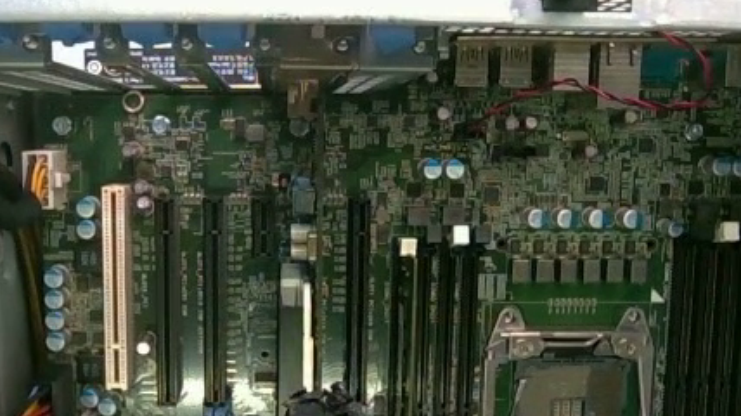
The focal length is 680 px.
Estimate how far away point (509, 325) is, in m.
0.298
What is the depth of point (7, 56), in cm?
17.8
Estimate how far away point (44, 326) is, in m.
0.292
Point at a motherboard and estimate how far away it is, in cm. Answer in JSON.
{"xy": [435, 253], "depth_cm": 29.2}
